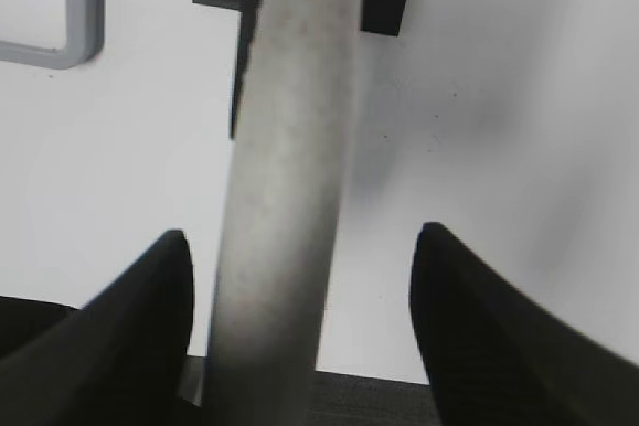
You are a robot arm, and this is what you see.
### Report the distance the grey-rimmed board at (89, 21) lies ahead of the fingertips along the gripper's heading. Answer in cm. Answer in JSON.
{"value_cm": 10.5}

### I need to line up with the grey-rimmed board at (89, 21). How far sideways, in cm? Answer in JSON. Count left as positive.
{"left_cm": 7.6}

